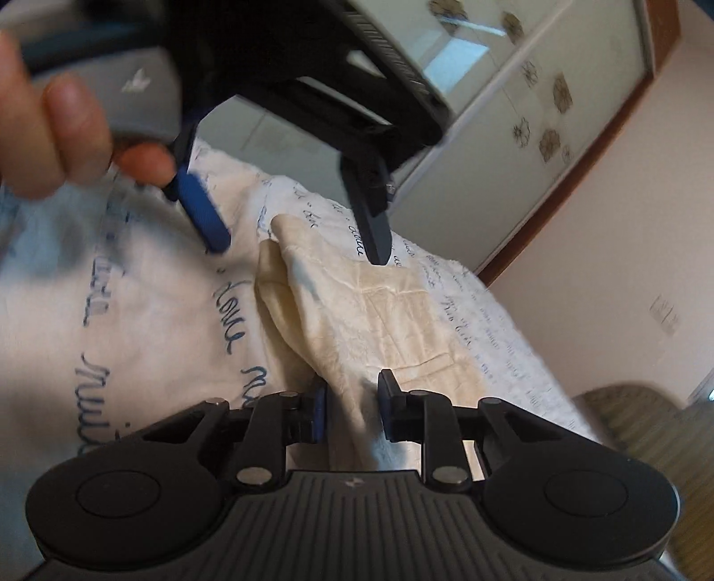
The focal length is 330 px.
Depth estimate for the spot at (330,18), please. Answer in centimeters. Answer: 6.3
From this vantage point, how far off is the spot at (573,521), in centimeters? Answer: 3.8
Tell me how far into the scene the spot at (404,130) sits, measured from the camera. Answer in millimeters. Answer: 81
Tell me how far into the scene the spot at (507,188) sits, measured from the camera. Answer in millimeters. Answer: 1202
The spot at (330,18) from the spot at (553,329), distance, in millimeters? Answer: 1549
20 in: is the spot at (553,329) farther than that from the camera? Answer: yes
